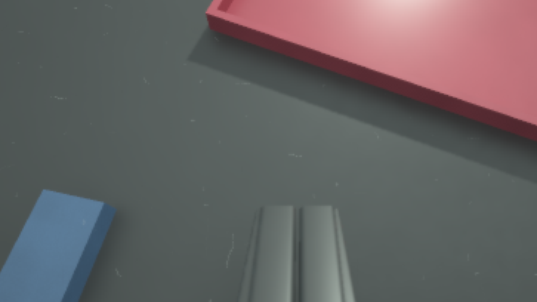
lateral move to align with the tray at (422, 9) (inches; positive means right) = +3.7
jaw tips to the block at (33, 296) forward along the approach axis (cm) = 4.2
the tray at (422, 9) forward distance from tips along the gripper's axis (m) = 0.214
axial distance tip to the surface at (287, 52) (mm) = 176
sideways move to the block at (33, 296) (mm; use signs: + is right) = -128
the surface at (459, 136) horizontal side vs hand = right
